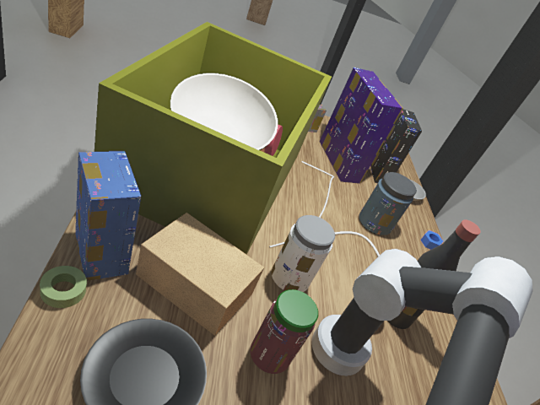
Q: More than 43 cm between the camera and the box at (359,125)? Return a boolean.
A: True
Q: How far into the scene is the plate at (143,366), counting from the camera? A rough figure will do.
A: Around 58 cm
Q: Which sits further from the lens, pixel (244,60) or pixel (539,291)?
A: Pixel (539,291)
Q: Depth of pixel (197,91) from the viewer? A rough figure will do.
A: Around 78 cm
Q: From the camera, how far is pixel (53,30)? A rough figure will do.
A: Around 243 cm
